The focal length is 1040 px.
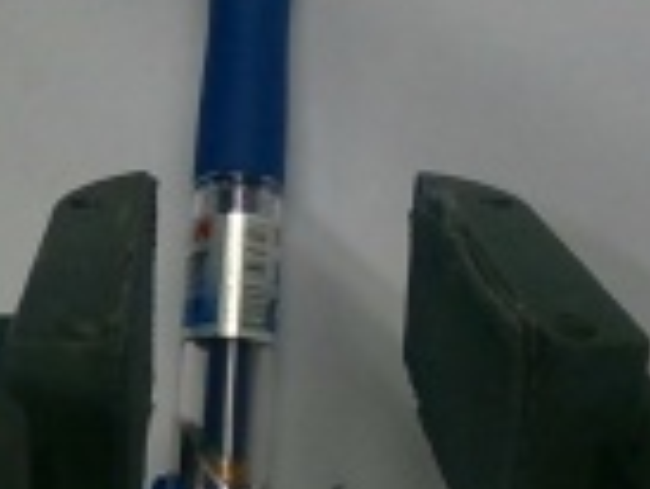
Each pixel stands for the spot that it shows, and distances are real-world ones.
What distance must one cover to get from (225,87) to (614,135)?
4.8cm

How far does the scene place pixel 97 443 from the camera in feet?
0.229

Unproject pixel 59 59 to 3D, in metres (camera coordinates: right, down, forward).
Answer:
(-0.039, -0.027, 0.145)

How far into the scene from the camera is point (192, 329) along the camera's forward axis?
0.123 m

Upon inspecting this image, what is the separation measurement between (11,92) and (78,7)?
0.016 m

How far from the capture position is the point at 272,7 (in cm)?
13.7

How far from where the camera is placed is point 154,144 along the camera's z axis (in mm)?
139

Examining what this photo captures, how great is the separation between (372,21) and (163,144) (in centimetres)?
3.3

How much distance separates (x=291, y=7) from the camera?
142 millimetres

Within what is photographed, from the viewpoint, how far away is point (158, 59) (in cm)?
14.3

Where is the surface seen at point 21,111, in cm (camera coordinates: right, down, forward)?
(-4.4, -1.9, 14.3)

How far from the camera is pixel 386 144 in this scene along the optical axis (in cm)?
13.4

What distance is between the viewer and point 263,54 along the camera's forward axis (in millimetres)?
134

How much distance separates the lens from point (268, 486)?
0.124 metres

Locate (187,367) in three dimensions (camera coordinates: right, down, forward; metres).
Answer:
(-0.017, 0.015, 0.123)

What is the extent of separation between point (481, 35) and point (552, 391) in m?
0.074
